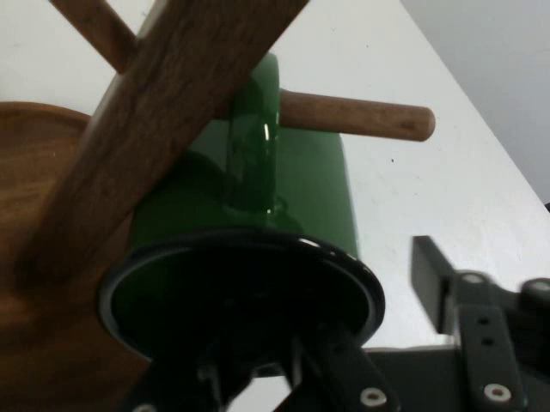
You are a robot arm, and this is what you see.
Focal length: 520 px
the point at <152, 246> depth (from camera)	15.0cm
depth of the point at <423, 389>	10.2cm
extra camera distance the point at <517, 93> compared to the point at <21, 325>	37.3cm
closest between the point at <16, 281> and the point at <389, 343>	the point at <16, 281>
camera range to the point at <61, 91>	27.0cm
est. distance the point at <152, 246> to the point at <389, 343>	22.1cm
3D dist the point at <517, 93> to the point at <61, 91>	49.4cm
